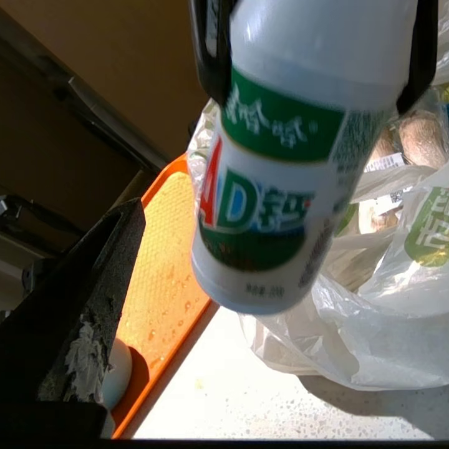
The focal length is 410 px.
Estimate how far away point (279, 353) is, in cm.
34.1
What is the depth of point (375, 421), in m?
0.347
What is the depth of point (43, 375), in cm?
6.5
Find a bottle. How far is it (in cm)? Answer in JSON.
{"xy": [321, 50], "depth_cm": 9.0}
